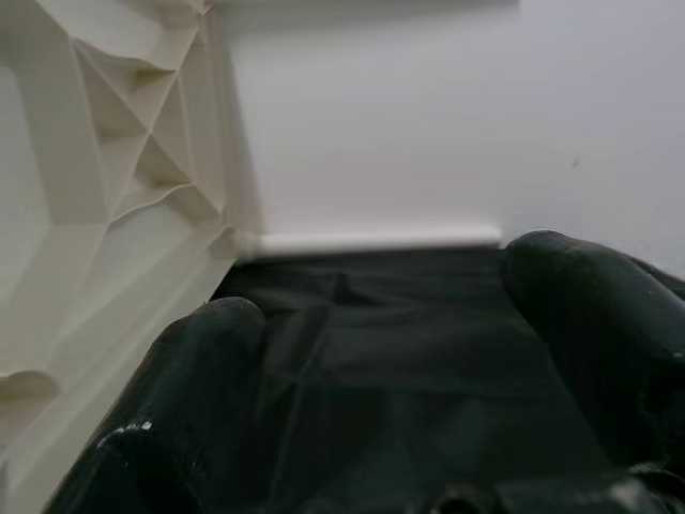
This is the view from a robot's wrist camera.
- the white panel at (96, 193) ↔ pixel (632, 285) distance (centimetres): 26.0
- estimated depth of pixel (455, 390) (centimetres): 35.5
- measured depth of the white panel at (96, 193) (centimetres): 24.6
- distance camera to pixel (279, 73) (centimetres): 55.6
- depth to pixel (632, 285) (centimetres): 6.7
